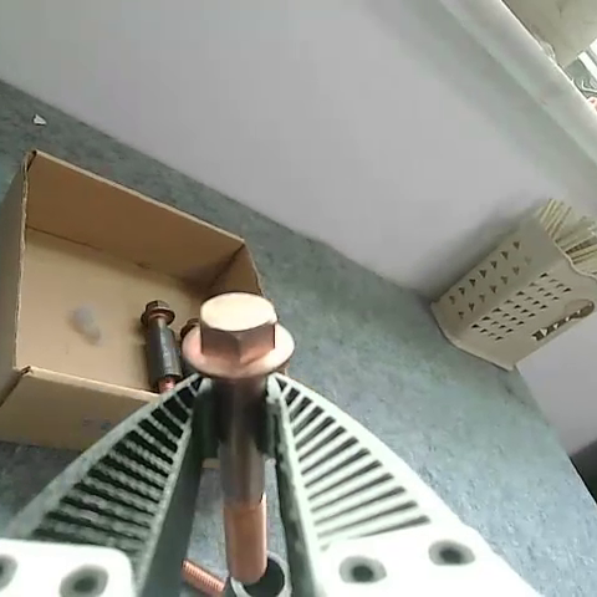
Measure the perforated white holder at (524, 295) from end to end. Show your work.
True size ~ 15.5 cm
Edges: (468, 351), (568, 260)
Size in pixels = sqrt((568 - 468)**2 + (351 - 260)**2) = 135 px
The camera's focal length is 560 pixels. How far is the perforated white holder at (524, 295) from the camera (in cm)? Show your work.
Depth = focal length * true size / size in pixels = 560 * 15.5 / 135 = 64.3 cm
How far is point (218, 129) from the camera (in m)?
0.48
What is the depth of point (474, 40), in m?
0.45
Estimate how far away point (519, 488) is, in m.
0.54
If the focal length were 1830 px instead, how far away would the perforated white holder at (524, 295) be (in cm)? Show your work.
Depth = focal length * true size / size in pixels = 1830 * 15.5 / 135 = 210.1 cm
